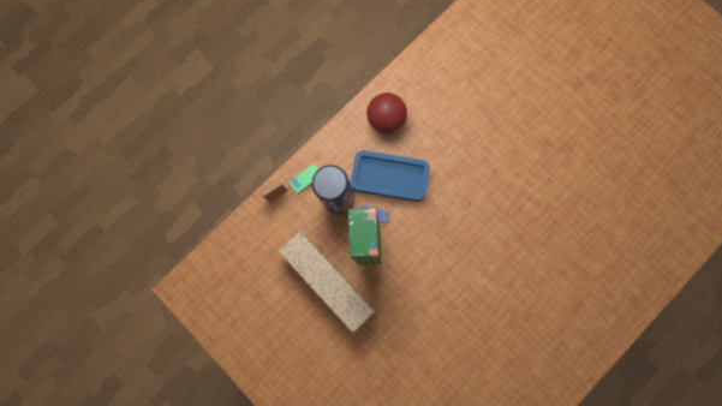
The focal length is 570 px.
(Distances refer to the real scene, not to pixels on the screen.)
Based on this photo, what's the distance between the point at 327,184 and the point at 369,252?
12.6 cm

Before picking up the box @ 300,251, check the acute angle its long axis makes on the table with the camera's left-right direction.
47°

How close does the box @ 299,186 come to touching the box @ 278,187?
0.8 cm

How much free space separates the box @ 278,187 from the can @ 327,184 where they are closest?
5.9 cm

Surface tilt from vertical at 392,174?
90°

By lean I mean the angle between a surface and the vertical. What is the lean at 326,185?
90°

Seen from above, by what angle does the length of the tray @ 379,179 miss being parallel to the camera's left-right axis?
10°

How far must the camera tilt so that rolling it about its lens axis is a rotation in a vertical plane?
80°

